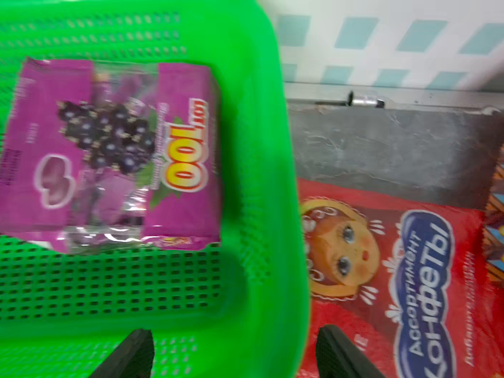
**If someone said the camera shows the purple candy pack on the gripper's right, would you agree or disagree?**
disagree

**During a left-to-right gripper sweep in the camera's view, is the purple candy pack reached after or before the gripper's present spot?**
before

